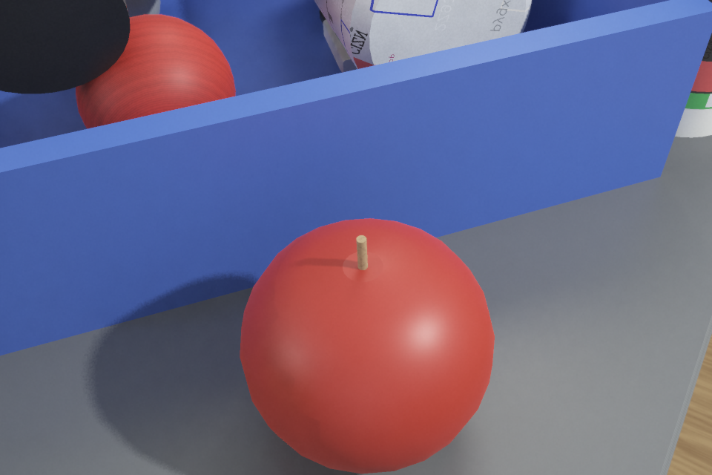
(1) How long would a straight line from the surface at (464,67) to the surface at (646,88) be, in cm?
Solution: approximately 7.6cm
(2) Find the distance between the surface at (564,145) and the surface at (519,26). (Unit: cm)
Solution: approximately 6.3cm
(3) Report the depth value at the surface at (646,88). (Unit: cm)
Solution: approximately 25.7cm
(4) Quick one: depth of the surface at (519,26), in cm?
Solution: approximately 29.8cm
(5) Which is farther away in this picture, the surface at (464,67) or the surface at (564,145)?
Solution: the surface at (564,145)
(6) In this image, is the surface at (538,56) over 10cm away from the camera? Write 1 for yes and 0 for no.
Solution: 1
